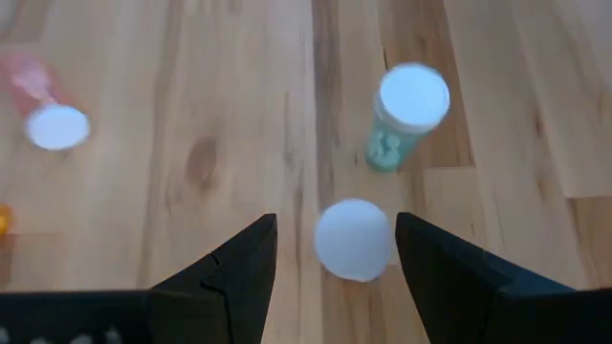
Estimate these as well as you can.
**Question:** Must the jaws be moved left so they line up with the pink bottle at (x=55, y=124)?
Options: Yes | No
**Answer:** Yes

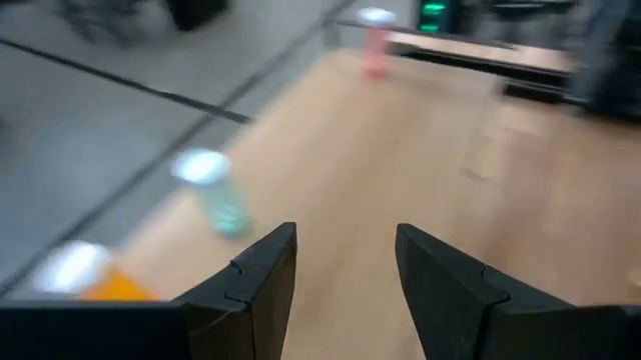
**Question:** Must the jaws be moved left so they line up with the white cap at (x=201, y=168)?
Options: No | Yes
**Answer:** Yes

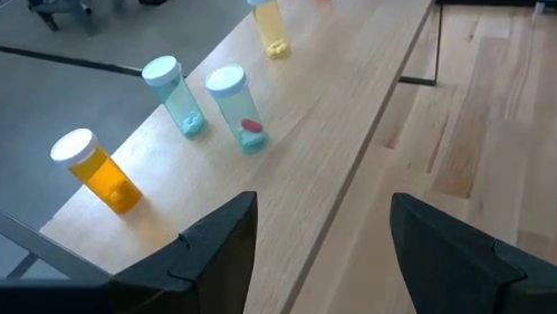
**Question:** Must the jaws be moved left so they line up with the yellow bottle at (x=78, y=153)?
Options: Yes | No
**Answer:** Yes

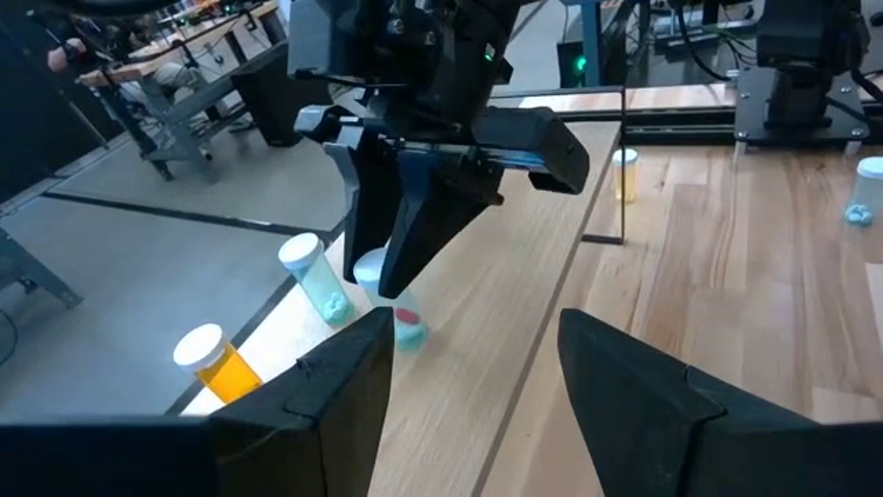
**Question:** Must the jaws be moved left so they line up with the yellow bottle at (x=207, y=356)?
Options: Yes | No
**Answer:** Yes

